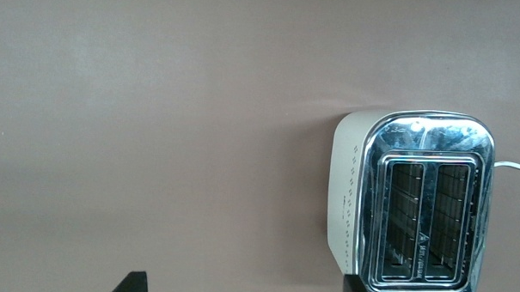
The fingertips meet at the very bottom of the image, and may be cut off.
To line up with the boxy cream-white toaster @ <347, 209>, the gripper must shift right.
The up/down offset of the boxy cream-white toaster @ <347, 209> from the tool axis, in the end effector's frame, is 1.3 inches down.
